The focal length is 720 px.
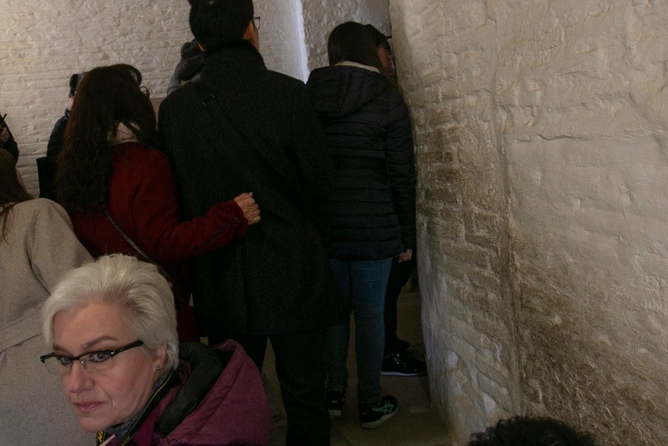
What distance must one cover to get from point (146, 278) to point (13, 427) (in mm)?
903

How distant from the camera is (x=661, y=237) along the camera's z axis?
172cm

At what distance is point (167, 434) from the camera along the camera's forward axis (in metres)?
1.42

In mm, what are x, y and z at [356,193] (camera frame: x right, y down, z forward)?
(88, -125, 3085)

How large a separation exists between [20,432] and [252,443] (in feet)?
3.47

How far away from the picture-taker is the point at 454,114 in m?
2.88

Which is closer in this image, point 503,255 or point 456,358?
point 503,255

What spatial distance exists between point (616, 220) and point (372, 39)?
1668mm

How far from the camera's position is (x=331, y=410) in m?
3.46

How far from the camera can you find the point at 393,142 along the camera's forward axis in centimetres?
317

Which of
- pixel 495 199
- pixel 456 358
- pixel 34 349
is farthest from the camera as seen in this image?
pixel 456 358

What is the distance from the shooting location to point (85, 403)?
150 cm

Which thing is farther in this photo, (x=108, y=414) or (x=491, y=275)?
(x=491, y=275)

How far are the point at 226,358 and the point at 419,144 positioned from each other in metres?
1.91

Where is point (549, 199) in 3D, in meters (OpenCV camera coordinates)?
(0.63, -0.07, 2.21)

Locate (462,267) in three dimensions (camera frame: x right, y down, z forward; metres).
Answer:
(0.51, 0.18, 3.03)

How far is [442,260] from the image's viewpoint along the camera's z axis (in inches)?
128

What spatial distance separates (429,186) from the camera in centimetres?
325

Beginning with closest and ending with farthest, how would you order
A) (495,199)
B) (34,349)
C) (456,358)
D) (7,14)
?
(34,349) < (495,199) < (456,358) < (7,14)

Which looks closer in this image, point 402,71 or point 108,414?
point 108,414

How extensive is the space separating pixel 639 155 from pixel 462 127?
1109mm

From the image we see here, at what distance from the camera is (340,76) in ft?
9.98

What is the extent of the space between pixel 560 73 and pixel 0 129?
3.14 m
